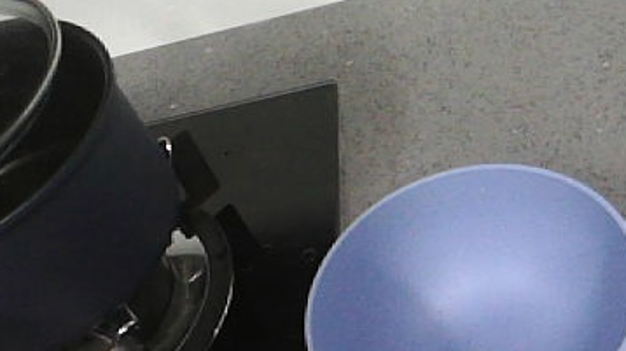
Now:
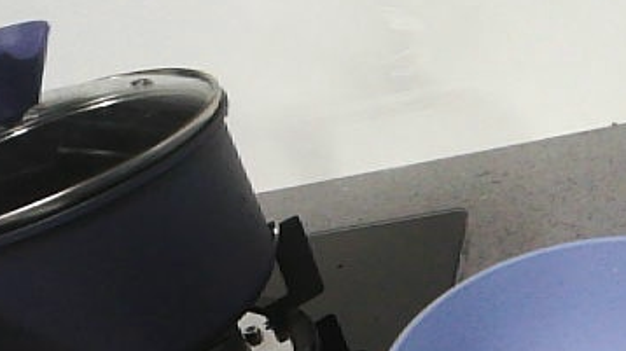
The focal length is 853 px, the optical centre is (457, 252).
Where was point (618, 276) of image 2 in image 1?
[485, 194]
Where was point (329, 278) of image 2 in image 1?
[221, 172]
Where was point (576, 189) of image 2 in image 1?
[435, 52]
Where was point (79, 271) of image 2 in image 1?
[24, 261]
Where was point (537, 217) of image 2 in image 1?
[403, 86]
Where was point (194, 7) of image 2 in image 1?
out of view
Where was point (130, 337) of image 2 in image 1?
[77, 299]
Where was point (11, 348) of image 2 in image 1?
out of view
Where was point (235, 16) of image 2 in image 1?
out of view
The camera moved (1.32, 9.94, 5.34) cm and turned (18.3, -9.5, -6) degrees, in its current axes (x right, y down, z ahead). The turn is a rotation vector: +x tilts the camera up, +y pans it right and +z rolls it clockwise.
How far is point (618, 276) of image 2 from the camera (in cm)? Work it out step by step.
Same point in image 1: (485, 194)
Lens distortion: small
With the camera's turn undone = (485, 194) rotated by (-18.3, 9.5, 6) degrees = (624, 484)
Parallax in y = 484 - 276 = 208 px
Pixels from centre = 484 - 252 = 232 px
Depth = (focal length * move down - pixels from centre * move ahead) / parallax = (853 * 9.94 - 232 * 5.34) / 208 = (8478.82 - 1238.88) / 208 = 7239.94 / 208 = 34.8 cm
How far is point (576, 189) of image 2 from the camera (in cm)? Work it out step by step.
Same point in image 1: (435, 52)
Lens distortion: small
With the camera's turn undone = (435, 52) rotated by (-18.3, 9.5, 6) degrees = (584, 334)
Parallax in y = 334 - 189 = 145 px
Pixels from centre = 334 - 252 = 82 px
Depth = (focal length * move down - pixels from centre * move ahead) / parallax = (853 * 9.94 - 82 * 5.34) / 145 = (8478.82 - 437.88) / 145 = 8040.94 / 145 = 55.5 cm
